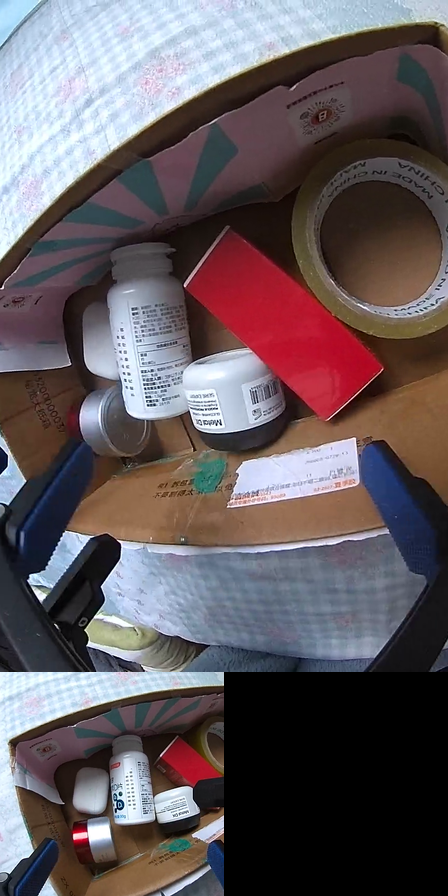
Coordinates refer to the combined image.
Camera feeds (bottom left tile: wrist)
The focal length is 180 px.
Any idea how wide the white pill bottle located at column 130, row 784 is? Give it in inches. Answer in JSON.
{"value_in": 1.8}

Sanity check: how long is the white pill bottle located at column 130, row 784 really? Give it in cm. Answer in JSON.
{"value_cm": 10.2}

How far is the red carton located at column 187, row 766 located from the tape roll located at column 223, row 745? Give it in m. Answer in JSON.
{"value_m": 0.109}

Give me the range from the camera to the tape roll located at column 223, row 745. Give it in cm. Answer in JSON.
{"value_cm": 26.0}

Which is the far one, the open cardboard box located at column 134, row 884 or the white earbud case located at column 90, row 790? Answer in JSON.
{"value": "white earbud case"}

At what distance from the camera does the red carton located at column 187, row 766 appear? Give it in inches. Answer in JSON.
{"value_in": 8.1}

